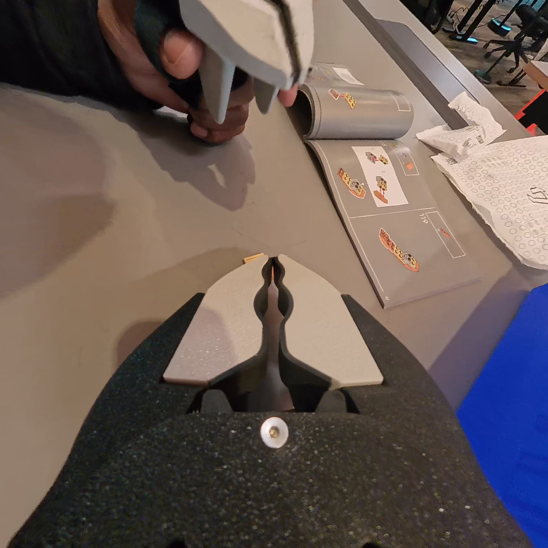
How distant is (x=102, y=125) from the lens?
19.9 cm

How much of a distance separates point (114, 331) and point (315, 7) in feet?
1.97

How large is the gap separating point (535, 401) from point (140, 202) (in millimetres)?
280

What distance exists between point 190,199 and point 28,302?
121 mm

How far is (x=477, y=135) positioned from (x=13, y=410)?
1.599ft

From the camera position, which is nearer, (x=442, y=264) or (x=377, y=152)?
(x=442, y=264)

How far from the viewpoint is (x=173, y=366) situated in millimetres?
67

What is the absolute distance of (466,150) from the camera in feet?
0.91

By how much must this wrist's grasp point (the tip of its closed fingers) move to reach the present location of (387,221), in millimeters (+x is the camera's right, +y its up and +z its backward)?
(112, 42, -82)

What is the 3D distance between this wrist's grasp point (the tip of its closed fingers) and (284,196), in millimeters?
93

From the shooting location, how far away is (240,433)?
0.05 meters

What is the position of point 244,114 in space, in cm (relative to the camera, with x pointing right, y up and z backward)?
(-2.5, 13.3, -19.1)

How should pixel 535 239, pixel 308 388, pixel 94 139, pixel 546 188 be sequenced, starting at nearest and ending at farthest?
pixel 308 388 → pixel 94 139 → pixel 535 239 → pixel 546 188

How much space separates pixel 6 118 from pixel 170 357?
0.839 ft

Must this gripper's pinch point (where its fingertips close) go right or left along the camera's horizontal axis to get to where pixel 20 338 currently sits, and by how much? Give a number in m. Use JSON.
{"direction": "left", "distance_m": 0.139}

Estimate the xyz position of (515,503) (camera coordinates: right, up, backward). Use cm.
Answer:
(9.9, -9.4, -9.4)

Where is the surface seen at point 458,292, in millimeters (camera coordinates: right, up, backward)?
(170, -17, -212)

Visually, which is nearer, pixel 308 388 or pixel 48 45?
pixel 308 388

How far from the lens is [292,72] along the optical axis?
0.09 m

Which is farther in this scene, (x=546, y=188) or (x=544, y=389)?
(x=546, y=188)

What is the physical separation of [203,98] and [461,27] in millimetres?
5357

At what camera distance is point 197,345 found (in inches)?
2.87

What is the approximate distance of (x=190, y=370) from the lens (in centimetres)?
6.6

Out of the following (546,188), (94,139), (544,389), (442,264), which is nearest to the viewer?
(544,389)

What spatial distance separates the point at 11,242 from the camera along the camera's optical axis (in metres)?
0.14

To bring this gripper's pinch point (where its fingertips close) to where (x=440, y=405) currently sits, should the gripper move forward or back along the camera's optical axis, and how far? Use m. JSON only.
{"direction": "back", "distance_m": 0.085}

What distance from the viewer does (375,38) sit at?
41.5 centimetres
